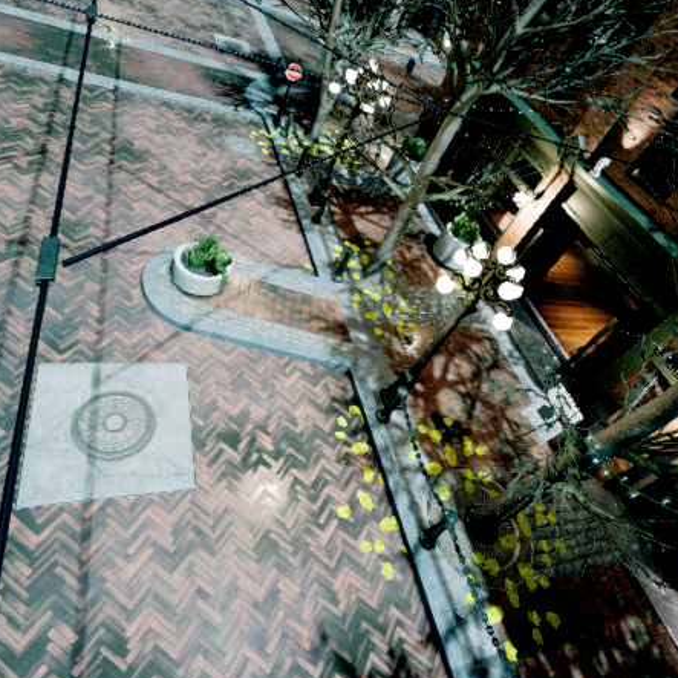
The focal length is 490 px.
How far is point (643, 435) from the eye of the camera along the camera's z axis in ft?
18.2

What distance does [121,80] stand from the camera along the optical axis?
42.1ft

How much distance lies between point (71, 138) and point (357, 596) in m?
6.39

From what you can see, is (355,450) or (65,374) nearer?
(65,374)

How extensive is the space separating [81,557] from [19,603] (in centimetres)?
67

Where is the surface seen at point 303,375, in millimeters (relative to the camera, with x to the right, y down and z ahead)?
(-621, 596, 8793)

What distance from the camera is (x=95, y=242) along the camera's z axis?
350 inches

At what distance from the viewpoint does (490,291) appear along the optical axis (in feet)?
22.0

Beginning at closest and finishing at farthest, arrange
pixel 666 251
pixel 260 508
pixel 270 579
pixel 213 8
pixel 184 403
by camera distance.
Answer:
pixel 270 579, pixel 260 508, pixel 184 403, pixel 666 251, pixel 213 8

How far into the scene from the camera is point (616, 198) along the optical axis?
29.2 feet

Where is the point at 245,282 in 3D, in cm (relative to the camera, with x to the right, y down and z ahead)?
(-183, -116, 953)

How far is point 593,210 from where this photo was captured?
975cm

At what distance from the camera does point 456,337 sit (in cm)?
1089

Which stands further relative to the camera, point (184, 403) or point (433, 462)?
point (433, 462)

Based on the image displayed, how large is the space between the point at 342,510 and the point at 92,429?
3.69 metres

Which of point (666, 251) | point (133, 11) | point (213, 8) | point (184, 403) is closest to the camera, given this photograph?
point (184, 403)

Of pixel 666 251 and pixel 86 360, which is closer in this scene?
pixel 86 360

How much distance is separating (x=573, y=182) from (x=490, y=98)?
357 cm

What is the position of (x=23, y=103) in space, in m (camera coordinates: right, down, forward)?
(-7.26, -5.46, 10.66)

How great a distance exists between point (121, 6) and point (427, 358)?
17.1 metres

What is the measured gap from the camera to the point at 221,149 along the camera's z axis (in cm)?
1247

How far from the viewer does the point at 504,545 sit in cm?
799

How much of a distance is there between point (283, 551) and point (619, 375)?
6.78 m
